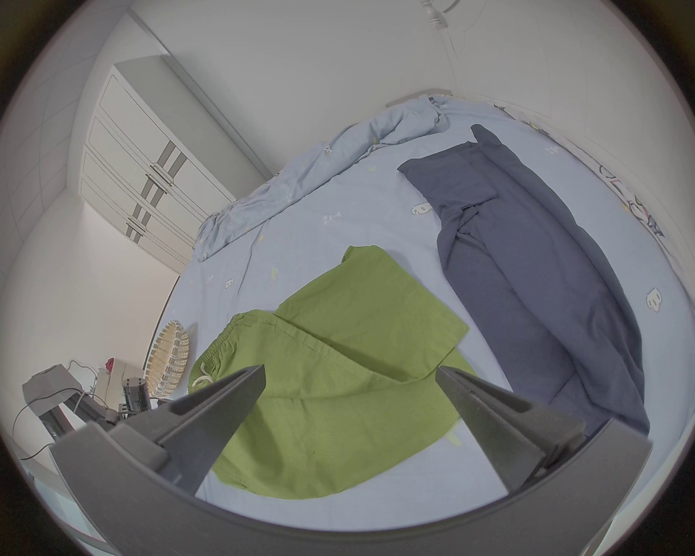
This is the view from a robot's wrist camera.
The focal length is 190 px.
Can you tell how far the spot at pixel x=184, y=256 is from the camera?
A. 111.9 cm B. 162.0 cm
B
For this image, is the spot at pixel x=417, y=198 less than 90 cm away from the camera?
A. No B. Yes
B
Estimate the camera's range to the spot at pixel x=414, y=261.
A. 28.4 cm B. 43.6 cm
A
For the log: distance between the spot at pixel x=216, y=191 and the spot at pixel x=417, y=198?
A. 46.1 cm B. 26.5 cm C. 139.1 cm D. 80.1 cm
C
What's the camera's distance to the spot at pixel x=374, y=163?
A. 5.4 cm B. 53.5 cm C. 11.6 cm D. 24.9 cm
B
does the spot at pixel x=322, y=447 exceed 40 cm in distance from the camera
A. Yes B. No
B
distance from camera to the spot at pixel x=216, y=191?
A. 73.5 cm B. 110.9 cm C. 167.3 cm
B
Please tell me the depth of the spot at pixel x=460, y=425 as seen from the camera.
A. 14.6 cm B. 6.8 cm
A
